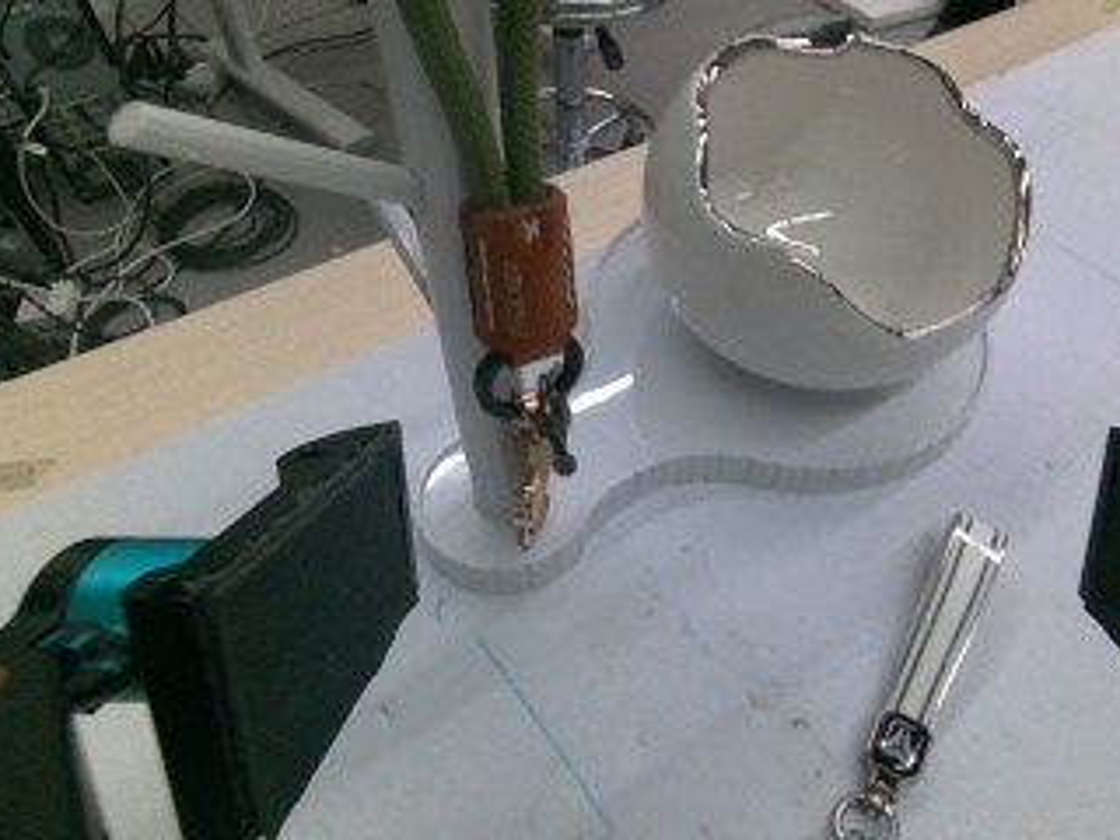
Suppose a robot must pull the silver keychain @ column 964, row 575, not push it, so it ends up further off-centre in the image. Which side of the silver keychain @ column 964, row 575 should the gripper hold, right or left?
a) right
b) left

a) right

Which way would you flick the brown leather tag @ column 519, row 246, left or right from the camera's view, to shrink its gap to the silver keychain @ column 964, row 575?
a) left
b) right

b) right

